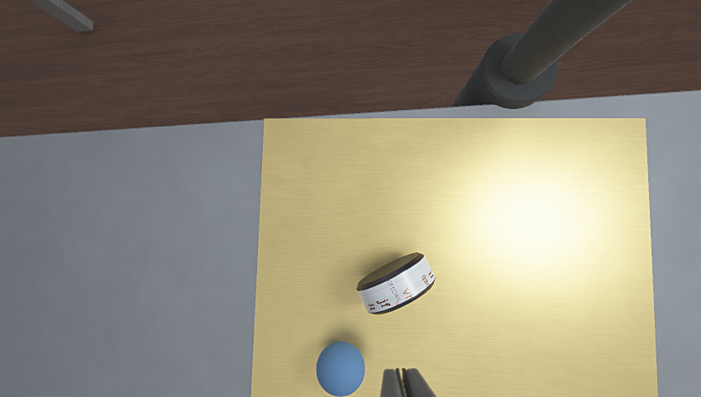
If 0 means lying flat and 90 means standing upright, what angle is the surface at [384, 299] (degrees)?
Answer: 23
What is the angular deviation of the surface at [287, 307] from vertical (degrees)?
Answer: 90
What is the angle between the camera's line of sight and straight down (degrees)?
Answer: 6
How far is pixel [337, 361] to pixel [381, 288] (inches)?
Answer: 4.0
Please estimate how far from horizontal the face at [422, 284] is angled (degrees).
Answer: 35
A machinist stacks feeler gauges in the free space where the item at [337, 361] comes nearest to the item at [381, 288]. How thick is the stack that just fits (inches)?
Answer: 1.9
